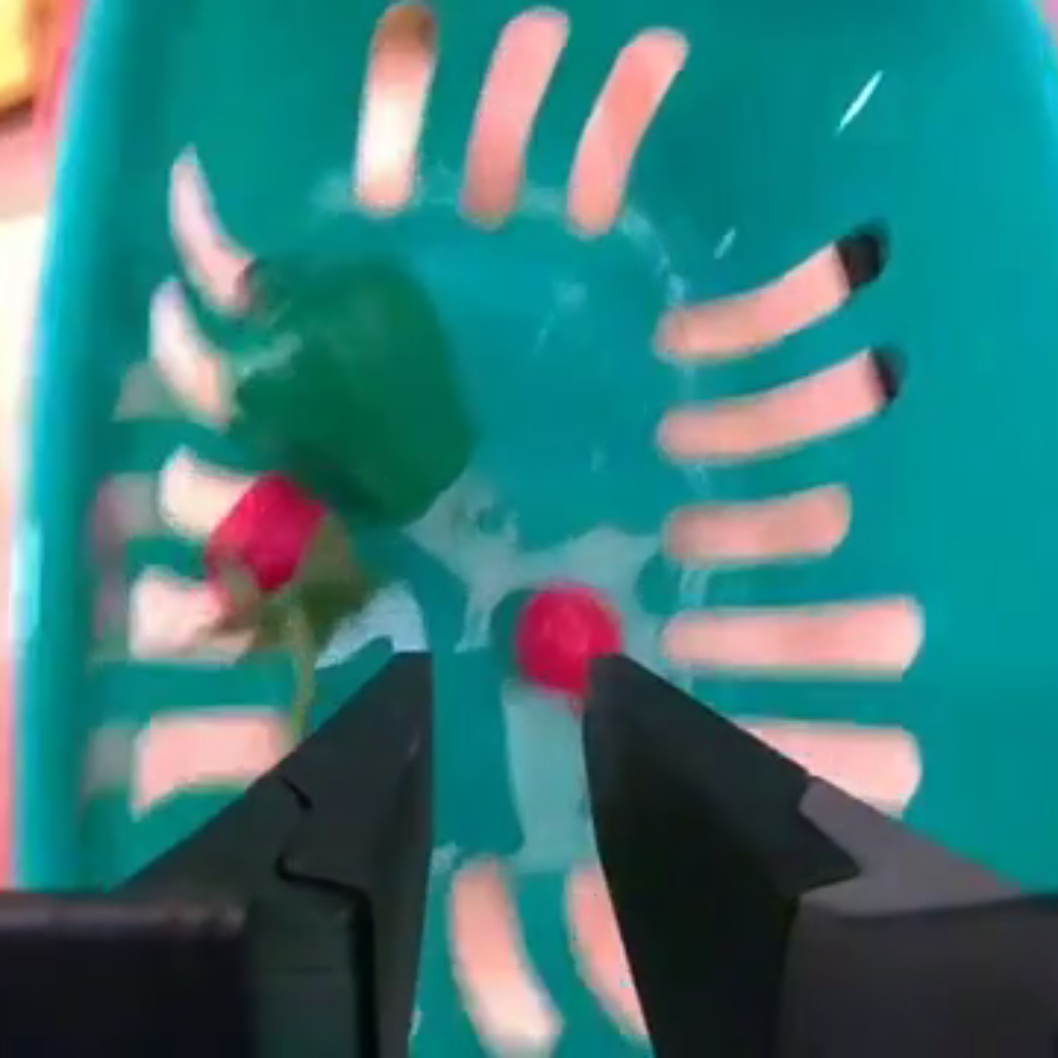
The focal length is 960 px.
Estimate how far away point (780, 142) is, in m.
0.199
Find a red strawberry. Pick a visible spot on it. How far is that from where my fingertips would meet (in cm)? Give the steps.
Where the fingertips would meet: pixel (526, 703), depth ~ 11.0 cm
Red strawberry: pixel (565, 621), depth ~ 22.5 cm
Ahead = object depth - fingertip depth = 22.5 - 11.0 = 11.5 cm
Right of the fingertips ~ 2.0 cm
Down from the fingertips ~ 0.1 cm
Distance = sqrt(ahead**2 + right**2 + down**2) = sqrt(11.5**2 + 2.0**2 + 0.1**2) = 11.7 cm
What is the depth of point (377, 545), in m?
0.225
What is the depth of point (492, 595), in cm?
23.0
